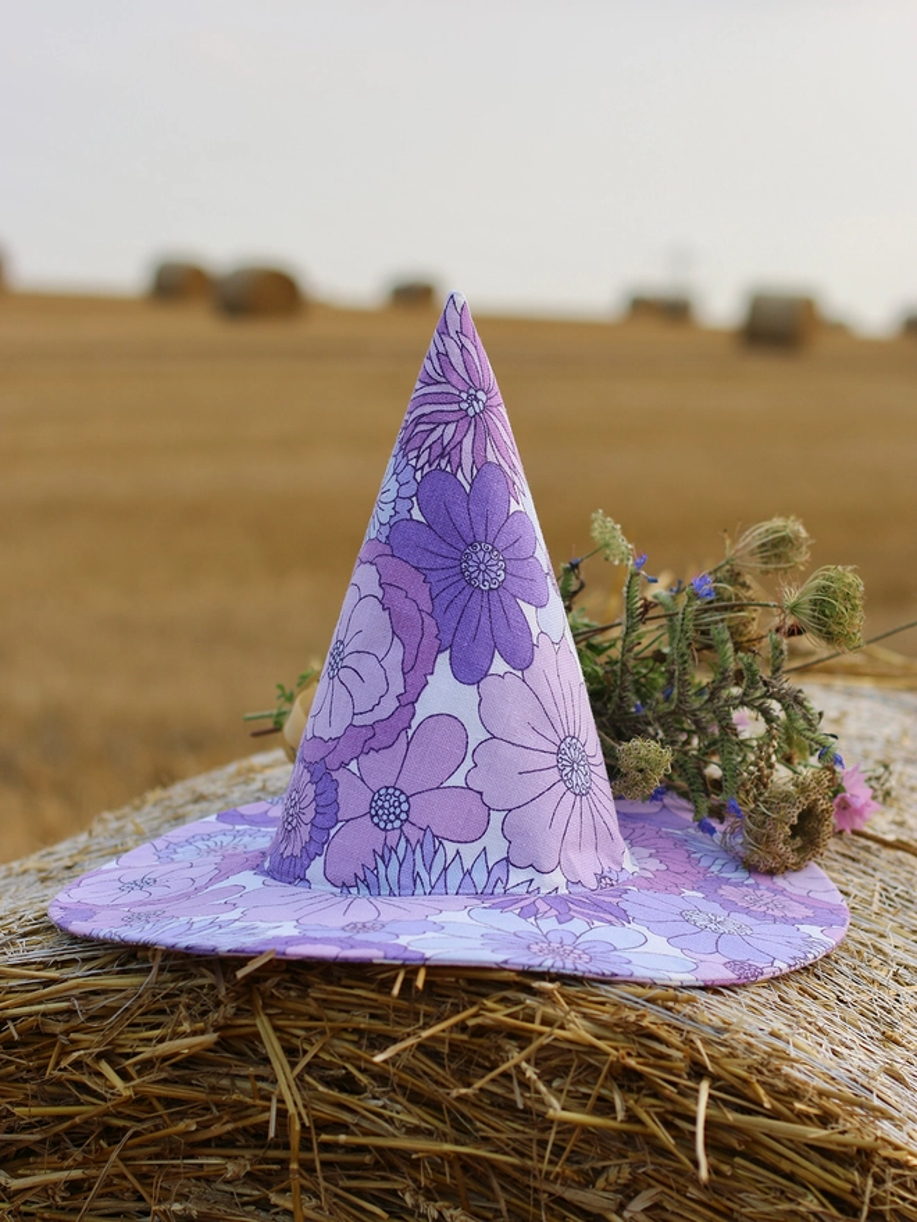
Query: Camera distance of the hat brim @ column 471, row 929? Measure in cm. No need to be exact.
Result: Maybe 80 centimeters.
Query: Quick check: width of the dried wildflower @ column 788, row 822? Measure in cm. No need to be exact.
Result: Looks like 4 centimeters.
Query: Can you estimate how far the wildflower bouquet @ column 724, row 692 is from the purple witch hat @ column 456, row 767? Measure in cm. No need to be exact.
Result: That's roughly 20 centimeters.
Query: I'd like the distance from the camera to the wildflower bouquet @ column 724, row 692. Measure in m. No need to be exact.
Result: Around 0.99 meters.
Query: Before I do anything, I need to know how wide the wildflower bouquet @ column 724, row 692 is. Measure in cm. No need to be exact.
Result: 15 centimeters wide.
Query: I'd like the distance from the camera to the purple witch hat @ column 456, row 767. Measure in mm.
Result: Estimated at 851 millimeters.
